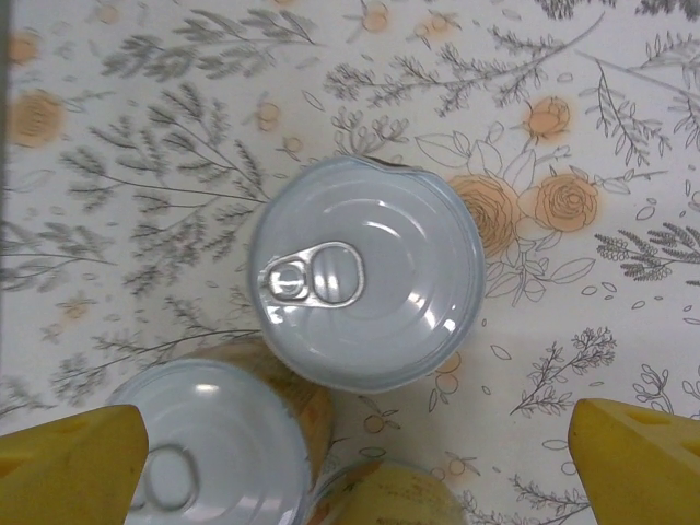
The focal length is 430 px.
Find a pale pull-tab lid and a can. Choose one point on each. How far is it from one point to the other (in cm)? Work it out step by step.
Pale pull-tab lid: at (322, 276), depth ≈ 13.6 cm
Can: at (380, 491), depth ≈ 15.9 cm
Offset in the image plane ≈ 8.4 cm
Depth offset = 15.9 - 13.6 = 2.3 cm
Total distance = √(offset in the image plane² + depth offset²) = √(8.4² + 2.3²) = 8.7 cm
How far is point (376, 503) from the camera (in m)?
0.151
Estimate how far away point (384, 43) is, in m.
0.201
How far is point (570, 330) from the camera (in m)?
0.186
